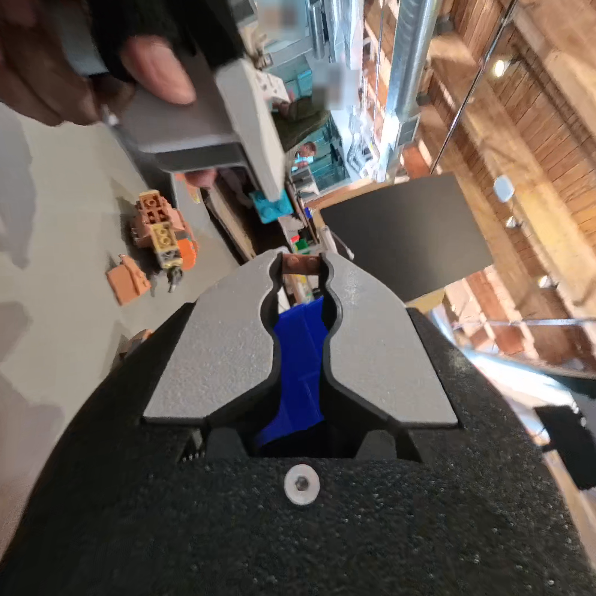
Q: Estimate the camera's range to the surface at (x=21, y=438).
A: 13.4 cm.
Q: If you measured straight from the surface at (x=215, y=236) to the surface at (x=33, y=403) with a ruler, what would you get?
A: 34.2 cm.
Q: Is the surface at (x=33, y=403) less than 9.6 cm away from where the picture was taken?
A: No.
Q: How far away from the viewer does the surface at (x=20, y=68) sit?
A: 11.9 cm.
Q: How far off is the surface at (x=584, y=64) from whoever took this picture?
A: 200.3 cm.
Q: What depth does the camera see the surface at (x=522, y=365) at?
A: 395.3 cm.
